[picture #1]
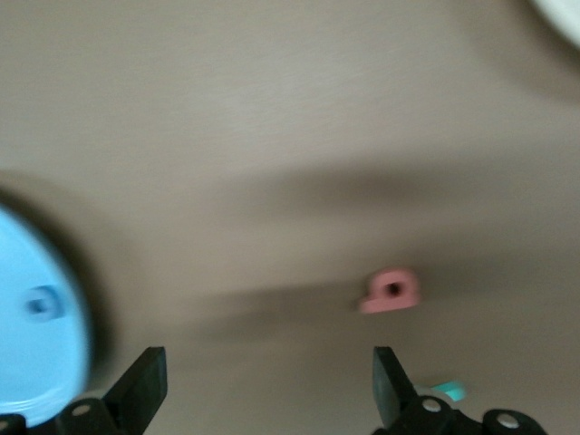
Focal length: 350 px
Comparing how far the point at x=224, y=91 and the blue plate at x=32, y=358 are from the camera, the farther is the blue plate at x=32, y=358.
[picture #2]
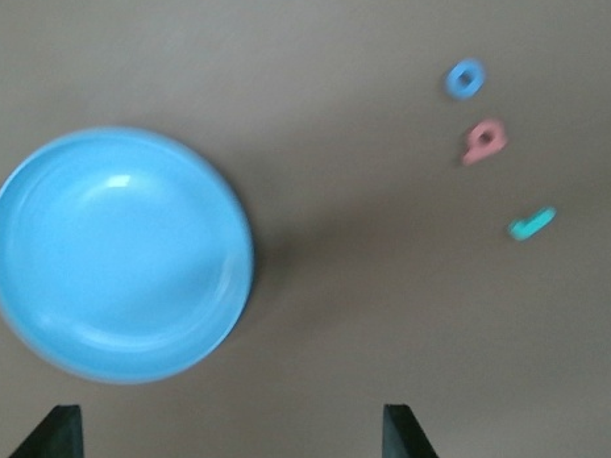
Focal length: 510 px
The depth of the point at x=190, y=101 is 0.371 m.
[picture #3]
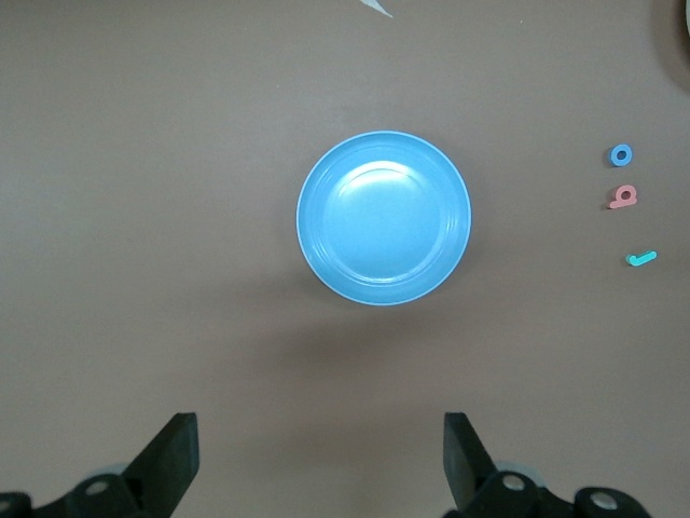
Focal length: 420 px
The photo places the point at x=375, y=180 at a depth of 0.482 m.
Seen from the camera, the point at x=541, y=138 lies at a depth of 0.484 m.
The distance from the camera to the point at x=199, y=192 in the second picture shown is 0.376 m.
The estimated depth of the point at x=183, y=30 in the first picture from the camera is 0.199 m.
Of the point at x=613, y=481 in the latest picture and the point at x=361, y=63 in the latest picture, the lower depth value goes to the point at x=361, y=63 in the latest picture.
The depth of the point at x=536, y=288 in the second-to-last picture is 0.440 m.
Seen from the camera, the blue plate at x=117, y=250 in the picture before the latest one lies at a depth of 0.387 m.
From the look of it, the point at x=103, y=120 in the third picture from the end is 0.215 m from the camera.
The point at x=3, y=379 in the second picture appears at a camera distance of 0.411 m.
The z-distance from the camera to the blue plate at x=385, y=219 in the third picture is 0.489 m.
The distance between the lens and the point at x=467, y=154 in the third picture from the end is 0.198 m.
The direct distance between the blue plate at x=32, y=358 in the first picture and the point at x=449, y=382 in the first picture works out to 0.294 m.
